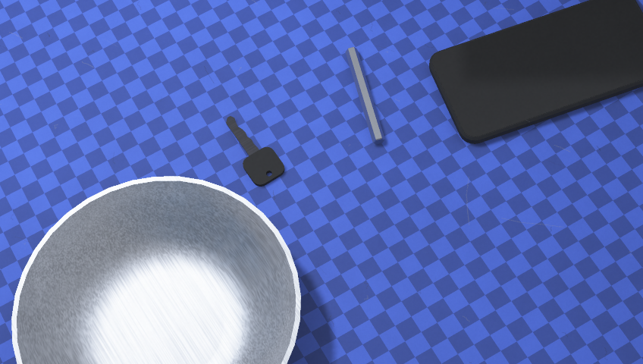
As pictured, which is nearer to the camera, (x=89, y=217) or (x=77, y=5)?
(x=89, y=217)

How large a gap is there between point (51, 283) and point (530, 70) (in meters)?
0.343

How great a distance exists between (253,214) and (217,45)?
0.155 metres

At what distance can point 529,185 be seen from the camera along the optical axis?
2.472ft

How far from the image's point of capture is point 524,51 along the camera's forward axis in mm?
787

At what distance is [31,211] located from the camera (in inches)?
30.21

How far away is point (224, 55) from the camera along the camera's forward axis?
31.89 inches

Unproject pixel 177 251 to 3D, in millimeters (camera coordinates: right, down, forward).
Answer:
(-92, 44, 742)

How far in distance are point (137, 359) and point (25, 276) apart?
3.35 inches

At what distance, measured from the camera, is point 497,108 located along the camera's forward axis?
77.0cm

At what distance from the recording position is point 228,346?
0.715m

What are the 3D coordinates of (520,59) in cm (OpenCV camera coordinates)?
(13.4, -8.3, 78.5)

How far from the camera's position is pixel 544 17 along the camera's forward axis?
798 millimetres

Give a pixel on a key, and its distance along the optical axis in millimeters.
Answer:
(257, 158), 771 millimeters

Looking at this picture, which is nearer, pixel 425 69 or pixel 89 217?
pixel 89 217

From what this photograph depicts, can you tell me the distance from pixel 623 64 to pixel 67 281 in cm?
39.1

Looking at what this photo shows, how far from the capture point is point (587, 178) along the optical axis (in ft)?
2.470

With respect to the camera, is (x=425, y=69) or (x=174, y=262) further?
(x=425, y=69)
